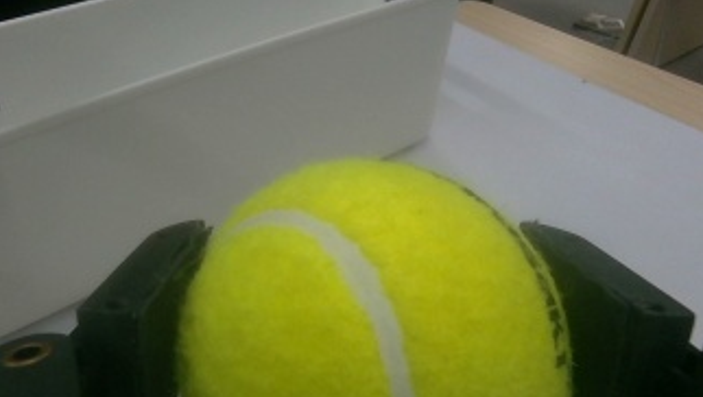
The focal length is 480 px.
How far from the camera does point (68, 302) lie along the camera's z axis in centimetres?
19.8

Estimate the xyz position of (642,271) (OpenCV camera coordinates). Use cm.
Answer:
(13.2, 3.4, 22.4)

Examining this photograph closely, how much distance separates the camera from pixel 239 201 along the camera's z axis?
0.734 ft

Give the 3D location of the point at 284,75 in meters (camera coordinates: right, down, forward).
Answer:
(-0.028, -0.052, 0.200)

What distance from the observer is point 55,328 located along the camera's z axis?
0.197 m

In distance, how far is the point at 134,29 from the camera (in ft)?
0.766

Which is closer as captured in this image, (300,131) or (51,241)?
(51,241)

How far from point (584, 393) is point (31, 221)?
179 mm

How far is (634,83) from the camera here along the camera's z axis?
1.273 ft

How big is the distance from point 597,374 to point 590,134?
26.1 cm

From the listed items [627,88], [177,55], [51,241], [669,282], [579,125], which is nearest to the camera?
[51,241]

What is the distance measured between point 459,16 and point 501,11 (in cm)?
4.4

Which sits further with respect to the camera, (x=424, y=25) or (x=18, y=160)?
(x=424, y=25)

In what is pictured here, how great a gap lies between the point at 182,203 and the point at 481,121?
197 millimetres

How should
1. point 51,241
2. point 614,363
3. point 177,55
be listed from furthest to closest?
point 177,55, point 51,241, point 614,363

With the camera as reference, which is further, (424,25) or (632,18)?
(632,18)

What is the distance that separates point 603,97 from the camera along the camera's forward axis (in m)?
0.334

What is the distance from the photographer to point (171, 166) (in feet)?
0.620

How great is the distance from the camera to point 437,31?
0.800 feet

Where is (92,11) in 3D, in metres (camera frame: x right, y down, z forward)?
(-0.123, -0.089, 0.219)

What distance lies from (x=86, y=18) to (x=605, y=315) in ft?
0.795

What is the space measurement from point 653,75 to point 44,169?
431 mm

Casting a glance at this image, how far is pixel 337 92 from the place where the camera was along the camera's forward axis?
0.224 meters
